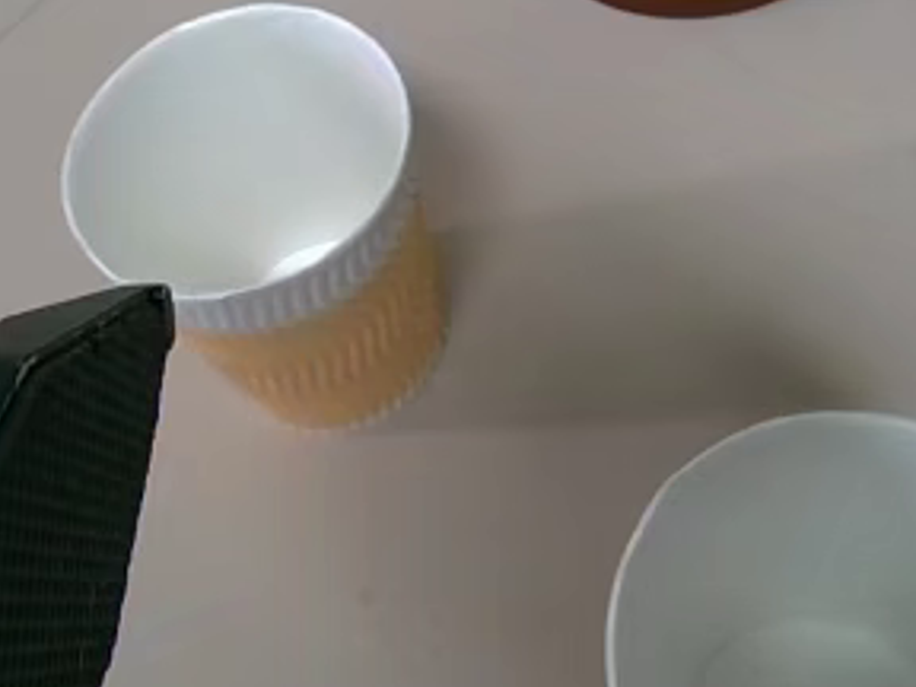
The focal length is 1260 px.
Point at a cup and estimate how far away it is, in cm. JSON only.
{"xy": [236, 163], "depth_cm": 28.9}
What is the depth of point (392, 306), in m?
0.28
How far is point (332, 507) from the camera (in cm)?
30.6
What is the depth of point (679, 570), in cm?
21.8
